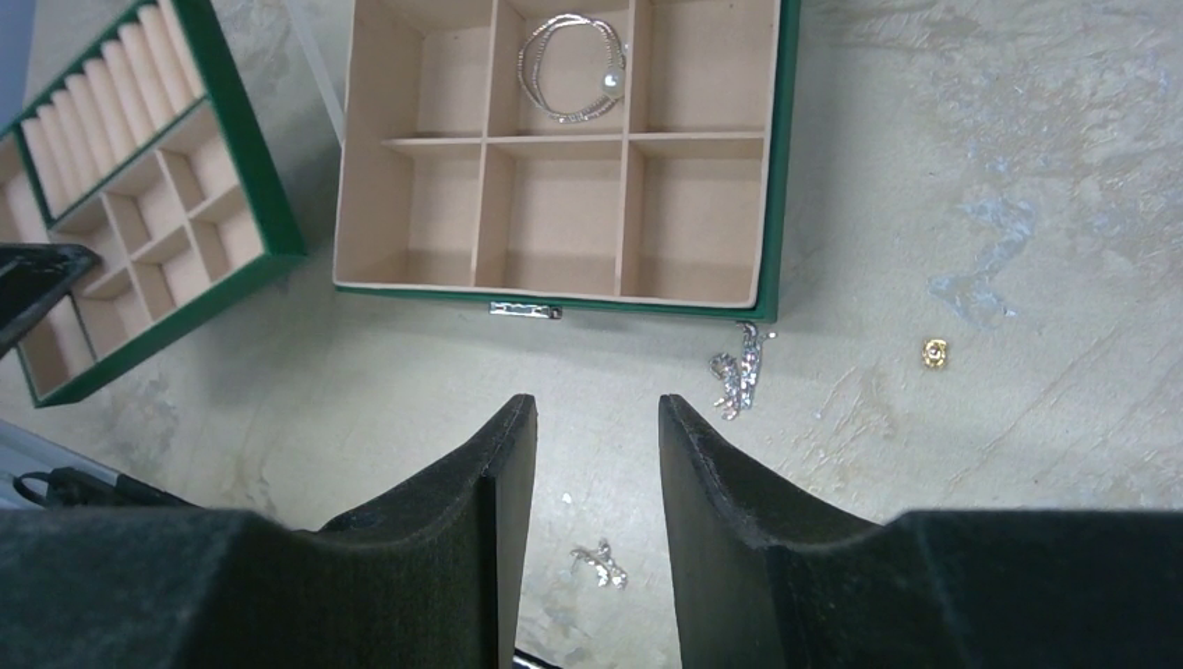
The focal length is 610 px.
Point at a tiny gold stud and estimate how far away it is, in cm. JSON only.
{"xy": [933, 347], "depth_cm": 27.7}
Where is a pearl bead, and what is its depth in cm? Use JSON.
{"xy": [614, 77], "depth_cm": 31.3}
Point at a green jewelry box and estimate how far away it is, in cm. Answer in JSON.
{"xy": [137, 170], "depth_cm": 32.0}
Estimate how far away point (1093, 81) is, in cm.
25.7
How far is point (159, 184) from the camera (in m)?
0.33
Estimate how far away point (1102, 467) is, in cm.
25.6
